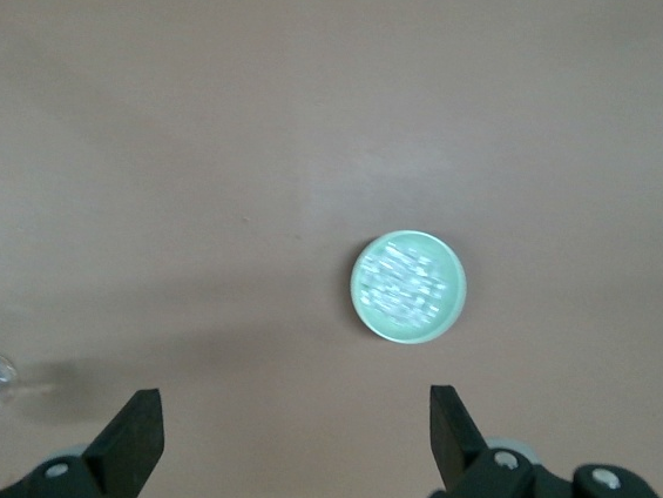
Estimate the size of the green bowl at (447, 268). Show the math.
Actual size ≈ 14.2 cm
Edges: (351, 279), (465, 294)
Size in the image = √((465 − 351)² + (294 − 279)²) = 115 px
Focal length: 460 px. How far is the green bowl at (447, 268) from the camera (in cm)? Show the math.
Distance = focal length × actual size / size in the image = 460 × 14.2 / 115 = 56.8 cm
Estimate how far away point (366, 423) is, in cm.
59.5
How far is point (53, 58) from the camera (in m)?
0.563
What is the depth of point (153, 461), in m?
0.141
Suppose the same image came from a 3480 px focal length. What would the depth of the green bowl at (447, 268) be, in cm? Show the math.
Distance = focal length × actual size / size in the image = 3480 × 14.2 / 115 = 429.7 cm
